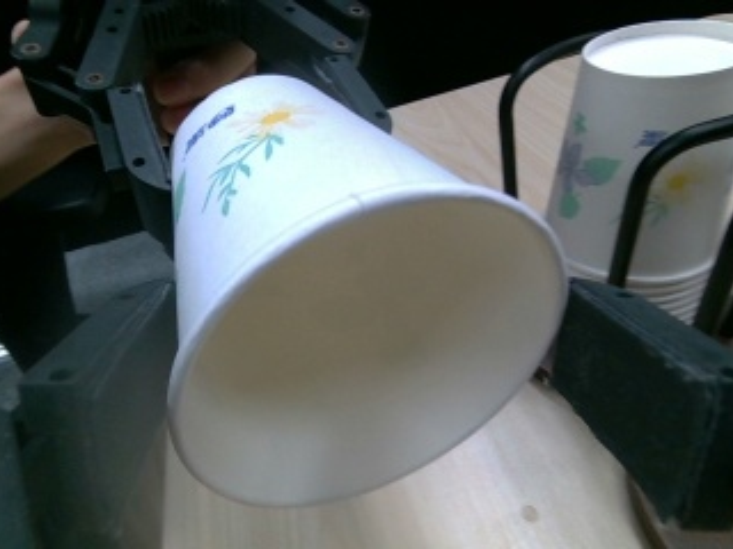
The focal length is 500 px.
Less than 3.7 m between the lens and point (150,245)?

Yep

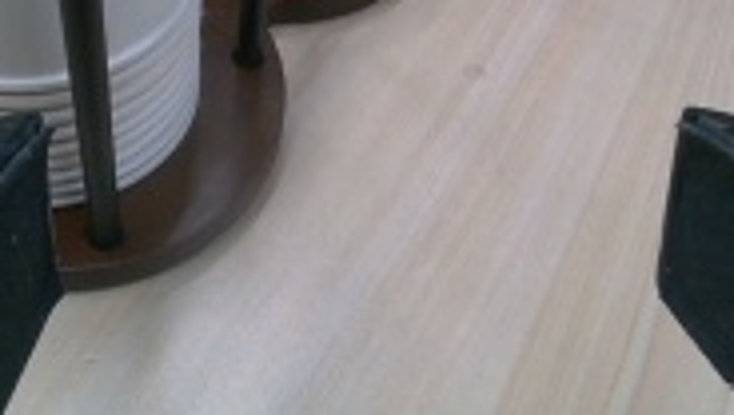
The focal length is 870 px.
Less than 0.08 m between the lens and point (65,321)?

Nope

